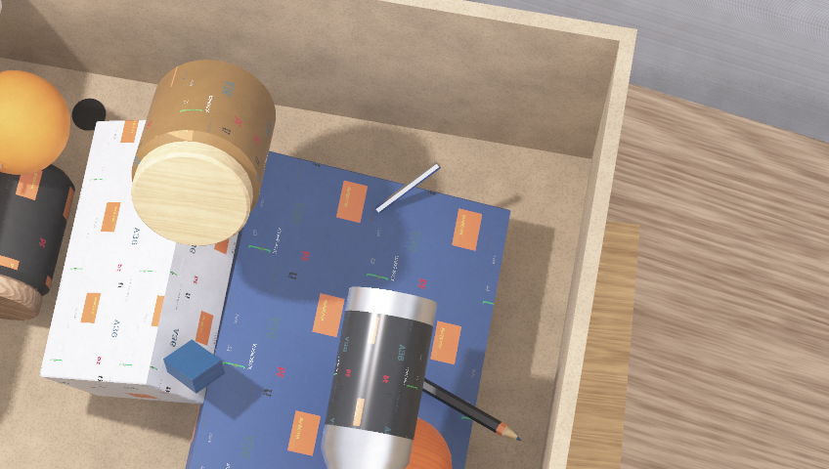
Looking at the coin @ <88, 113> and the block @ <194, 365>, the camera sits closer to the block.
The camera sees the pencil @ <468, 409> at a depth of 1.32 m.
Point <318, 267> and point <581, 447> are 0.23 m apart.
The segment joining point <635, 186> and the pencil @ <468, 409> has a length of 0.24 m.
